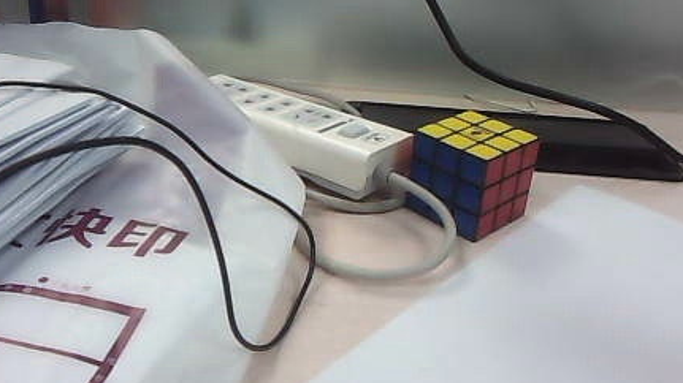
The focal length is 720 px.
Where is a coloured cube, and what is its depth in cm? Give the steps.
Pixel: (476, 160)
Edge pixels: (412, 160), (529, 190)
Size in the image = sqrt((529 - 412)^2 + (190 - 160)^2) = 121 px
Real size: about 7.8 cm
Distance from the camera = focal length * real size / size in the image = 720 * 7.8 / 121 = 46.4 cm
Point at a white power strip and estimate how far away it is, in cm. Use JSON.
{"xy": [346, 152], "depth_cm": 46.0}
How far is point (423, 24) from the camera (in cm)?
65.1
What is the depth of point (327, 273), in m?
0.41
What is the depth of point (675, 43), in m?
0.64
